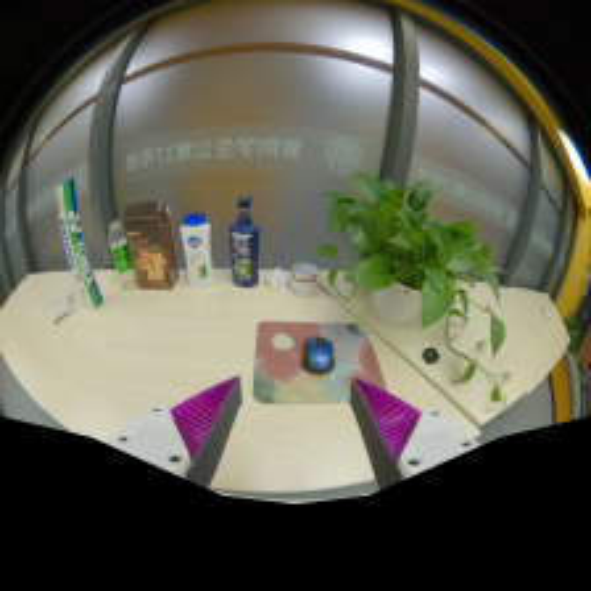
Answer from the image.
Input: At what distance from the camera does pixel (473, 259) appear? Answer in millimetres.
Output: 382
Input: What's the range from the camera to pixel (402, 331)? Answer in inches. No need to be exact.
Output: 22
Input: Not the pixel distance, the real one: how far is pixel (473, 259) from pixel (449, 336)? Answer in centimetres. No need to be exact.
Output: 25
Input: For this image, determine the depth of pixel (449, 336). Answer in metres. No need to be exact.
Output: 0.54
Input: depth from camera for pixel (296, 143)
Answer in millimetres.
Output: 571
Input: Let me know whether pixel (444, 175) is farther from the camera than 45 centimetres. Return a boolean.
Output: True
